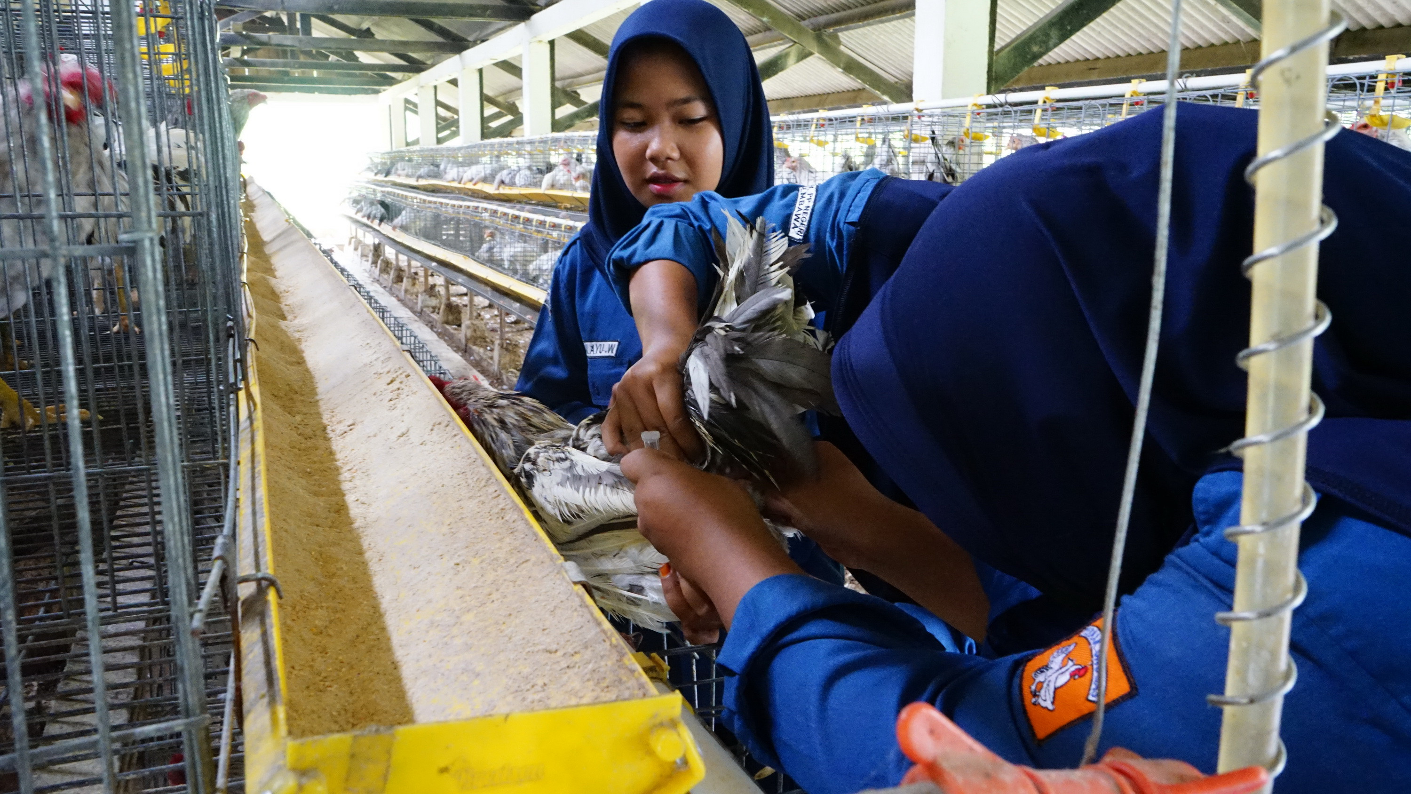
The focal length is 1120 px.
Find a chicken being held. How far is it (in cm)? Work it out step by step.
Pixel: (720, 405)
Edge pixels: (545, 526), (810, 309)
Size in the image = √((810 - 545)² + (526 - 309)²) = 343 px
Actual size ≈ 30.0 cm
Distance from the camera = focal length · actual size / size in the image = 1120 · 30.0 / 343 = 98.0 cm
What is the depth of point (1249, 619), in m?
0.472
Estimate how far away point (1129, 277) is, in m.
0.635
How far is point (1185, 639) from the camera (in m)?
0.580
